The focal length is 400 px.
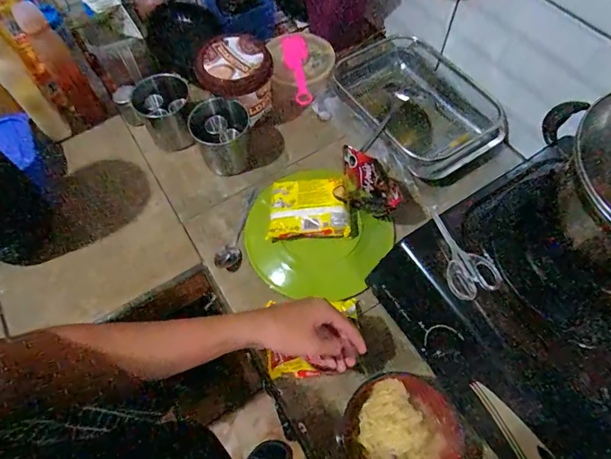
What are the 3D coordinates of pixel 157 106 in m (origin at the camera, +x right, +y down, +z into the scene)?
(-0.269, -0.223, 0.729)

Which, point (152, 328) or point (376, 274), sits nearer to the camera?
point (152, 328)

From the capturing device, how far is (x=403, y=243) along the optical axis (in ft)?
1.787

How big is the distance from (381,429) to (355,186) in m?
0.373

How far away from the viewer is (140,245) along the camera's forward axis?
70.8 cm

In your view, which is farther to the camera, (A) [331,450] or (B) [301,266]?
(B) [301,266]

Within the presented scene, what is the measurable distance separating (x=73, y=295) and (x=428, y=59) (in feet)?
2.760

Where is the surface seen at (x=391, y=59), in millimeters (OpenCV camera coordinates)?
(177, -352, 830)

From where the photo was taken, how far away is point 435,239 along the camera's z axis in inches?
21.05

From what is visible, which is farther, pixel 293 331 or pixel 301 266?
pixel 301 266

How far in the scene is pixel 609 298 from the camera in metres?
0.464

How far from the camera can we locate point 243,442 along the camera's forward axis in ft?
4.264

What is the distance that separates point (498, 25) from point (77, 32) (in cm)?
74.8

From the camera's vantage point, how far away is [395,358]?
0.587m

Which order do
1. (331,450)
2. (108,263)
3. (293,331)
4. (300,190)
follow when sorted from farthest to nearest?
1. (108,263)
2. (300,190)
3. (331,450)
4. (293,331)

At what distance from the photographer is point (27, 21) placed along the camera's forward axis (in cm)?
65.1

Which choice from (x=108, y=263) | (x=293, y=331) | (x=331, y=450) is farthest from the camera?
(x=108, y=263)

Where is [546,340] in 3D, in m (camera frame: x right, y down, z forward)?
(0.290, 0.134, 0.483)

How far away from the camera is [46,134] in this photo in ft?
2.543

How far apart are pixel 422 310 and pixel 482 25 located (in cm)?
50.7

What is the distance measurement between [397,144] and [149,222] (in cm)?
45.4

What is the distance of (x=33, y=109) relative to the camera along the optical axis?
0.743 m

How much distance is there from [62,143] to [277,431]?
3.461ft
